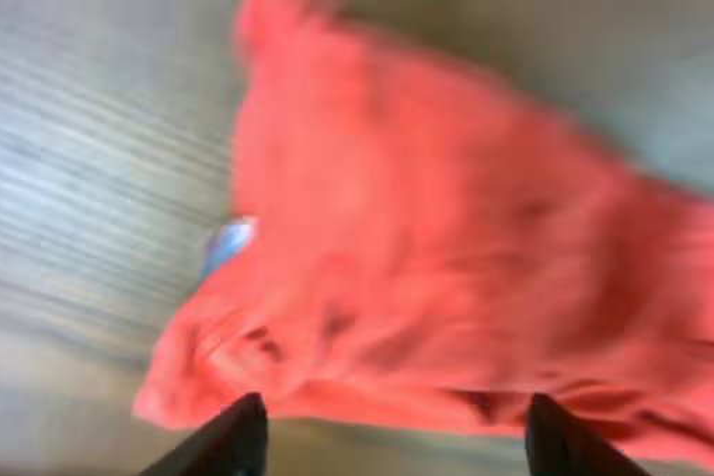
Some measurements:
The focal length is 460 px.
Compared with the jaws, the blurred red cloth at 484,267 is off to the right.
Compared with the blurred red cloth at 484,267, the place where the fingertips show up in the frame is lower.
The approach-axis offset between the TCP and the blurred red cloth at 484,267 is 0.10 m.
